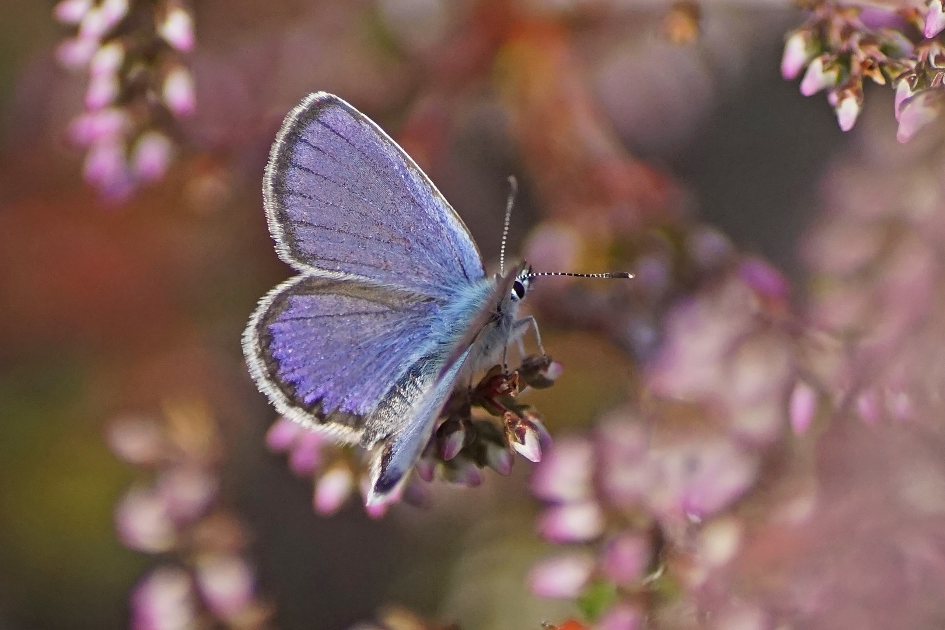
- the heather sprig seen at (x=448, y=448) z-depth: 6.8 cm
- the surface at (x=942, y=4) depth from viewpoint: 6.8 cm
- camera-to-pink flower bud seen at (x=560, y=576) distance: 7.5 cm
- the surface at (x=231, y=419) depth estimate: 9.4 cm
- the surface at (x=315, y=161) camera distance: 6.9 cm
